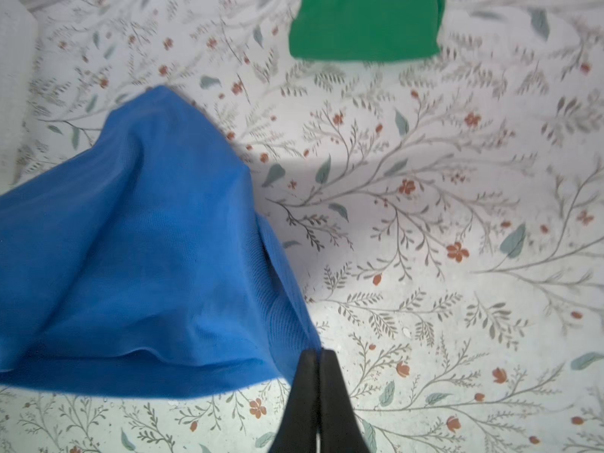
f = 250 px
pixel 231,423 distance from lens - 277 millimeters
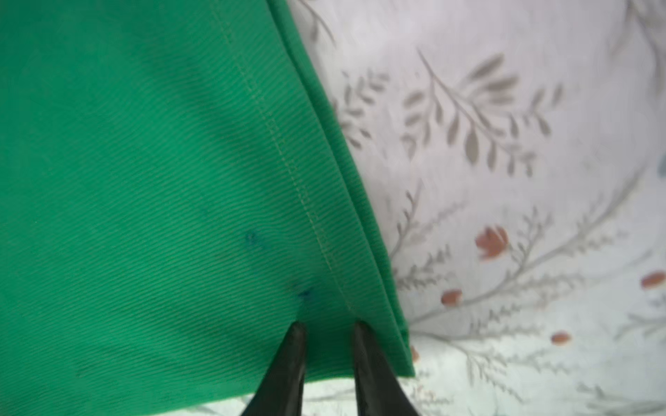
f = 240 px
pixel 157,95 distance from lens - 78 millimeters
